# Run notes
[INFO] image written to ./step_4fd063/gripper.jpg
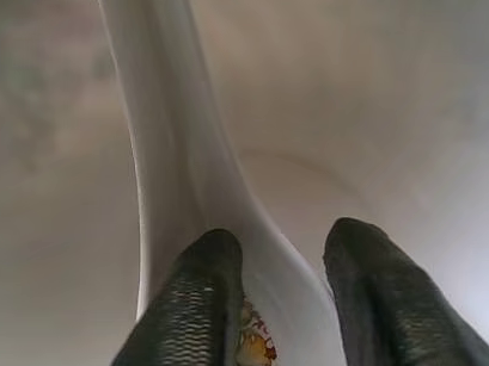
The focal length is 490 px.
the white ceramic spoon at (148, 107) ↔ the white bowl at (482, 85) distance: 8.2 cm
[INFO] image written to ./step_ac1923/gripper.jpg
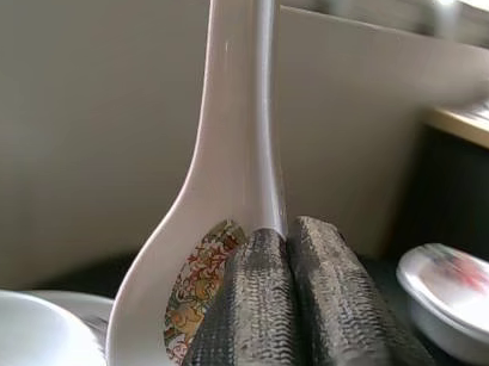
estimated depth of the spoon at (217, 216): 12.1 cm
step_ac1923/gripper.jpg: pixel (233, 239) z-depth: 12.2 cm
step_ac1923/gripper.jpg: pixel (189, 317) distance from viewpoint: 12.2 cm
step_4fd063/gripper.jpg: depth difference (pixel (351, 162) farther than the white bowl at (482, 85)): 2.6 cm
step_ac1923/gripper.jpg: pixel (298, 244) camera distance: 9.1 cm
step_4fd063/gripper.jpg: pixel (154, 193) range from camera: 10.9 cm
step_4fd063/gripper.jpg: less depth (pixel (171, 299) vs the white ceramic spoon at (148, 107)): pixel (171, 299)
